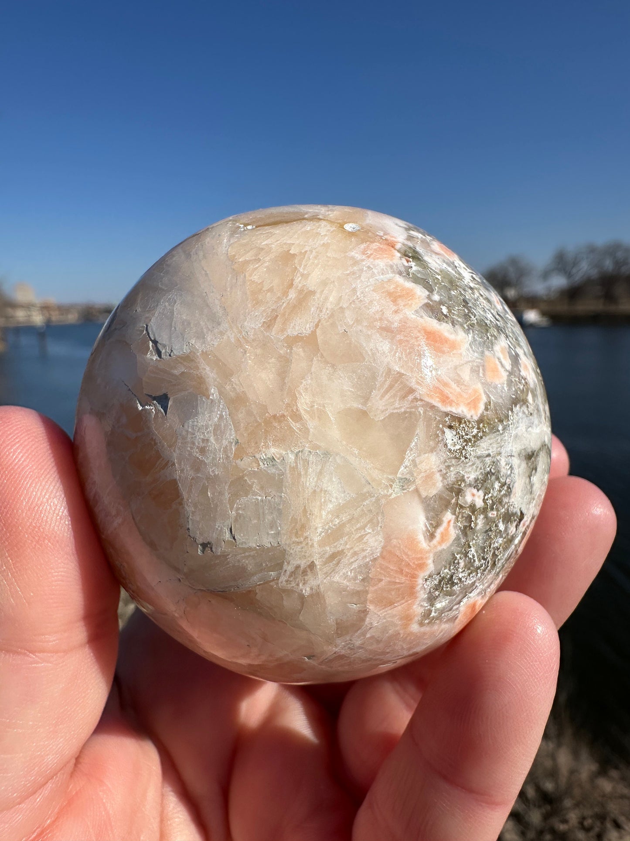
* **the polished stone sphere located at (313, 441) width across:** 6.4 centimetres.
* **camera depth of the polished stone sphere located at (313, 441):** 8.6 centimetres.
